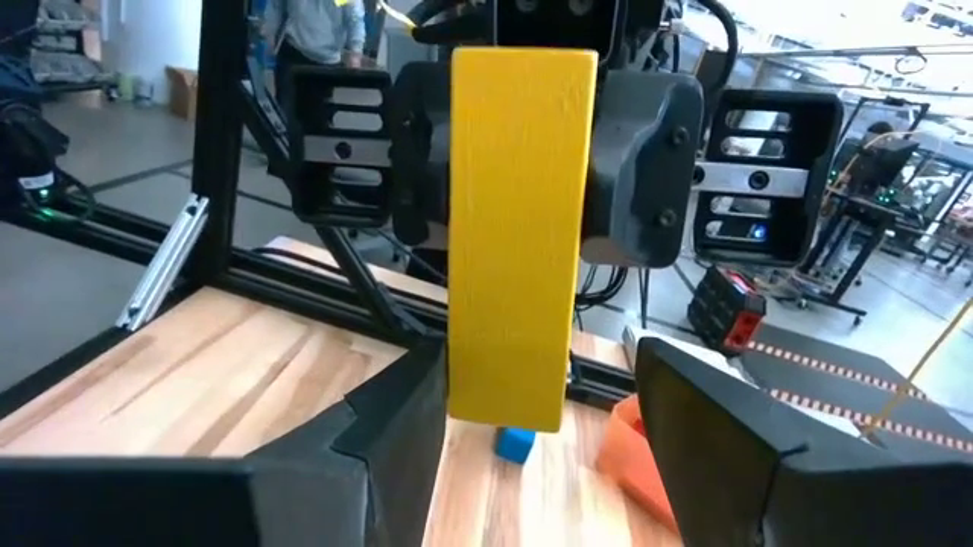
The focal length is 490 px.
### Ranking the objects by how close they appear to the image's bottom edge, closest first, does the yellow block @ [522, 88] rank above the blue block @ [519, 441]?
No

### To touch the blue block @ [519, 441], would the camera have to travel farther than the yellow block @ [522, 88] is from it?
Yes

### Suppose a depth sensor read the yellow block @ [522, 88] as exactly as far away as the blue block @ [519, 441], and the reading for the blue block @ [519, 441] was accurate. Was the reading for the yellow block @ [522, 88] too high or too low?
Too high

